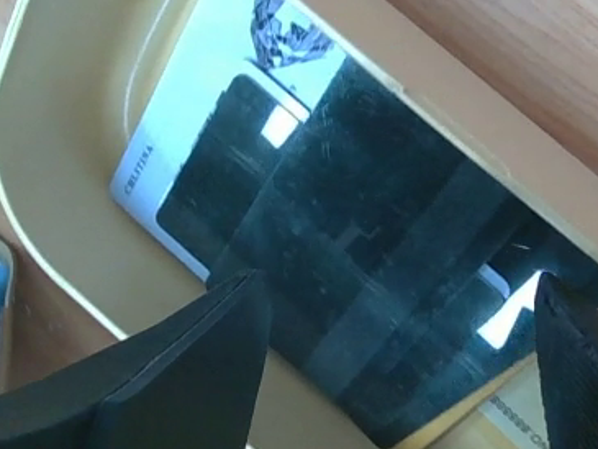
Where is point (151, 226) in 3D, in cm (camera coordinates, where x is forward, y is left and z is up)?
(20.8, 4.0, 0.0)

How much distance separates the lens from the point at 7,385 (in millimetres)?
299

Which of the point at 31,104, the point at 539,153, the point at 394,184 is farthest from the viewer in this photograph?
the point at 31,104

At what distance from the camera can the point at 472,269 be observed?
0.535 feet

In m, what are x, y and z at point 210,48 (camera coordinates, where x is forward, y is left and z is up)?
(0.178, 0.021, 0.044)

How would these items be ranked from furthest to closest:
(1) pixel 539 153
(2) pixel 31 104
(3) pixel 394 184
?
1. (2) pixel 31 104
2. (3) pixel 394 184
3. (1) pixel 539 153

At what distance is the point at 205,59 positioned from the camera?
0.180 metres

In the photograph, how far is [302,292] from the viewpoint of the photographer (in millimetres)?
188

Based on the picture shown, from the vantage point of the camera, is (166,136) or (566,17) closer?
(566,17)

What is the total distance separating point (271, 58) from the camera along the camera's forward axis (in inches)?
6.70

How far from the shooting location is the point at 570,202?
132 mm

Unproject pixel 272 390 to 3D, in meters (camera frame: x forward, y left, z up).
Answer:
(0.193, 0.006, -0.044)

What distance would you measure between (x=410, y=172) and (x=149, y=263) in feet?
0.273

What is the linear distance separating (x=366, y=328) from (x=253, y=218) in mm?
41

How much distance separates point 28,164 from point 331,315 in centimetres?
8.7

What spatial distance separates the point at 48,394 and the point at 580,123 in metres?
0.122

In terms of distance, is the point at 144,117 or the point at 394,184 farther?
the point at 144,117

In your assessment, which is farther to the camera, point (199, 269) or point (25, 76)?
point (199, 269)

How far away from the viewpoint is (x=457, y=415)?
0.182 m

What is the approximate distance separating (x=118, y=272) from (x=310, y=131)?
68mm

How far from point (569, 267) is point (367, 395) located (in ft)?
0.221

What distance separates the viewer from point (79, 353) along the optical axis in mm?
271

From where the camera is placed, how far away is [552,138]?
6.23 inches
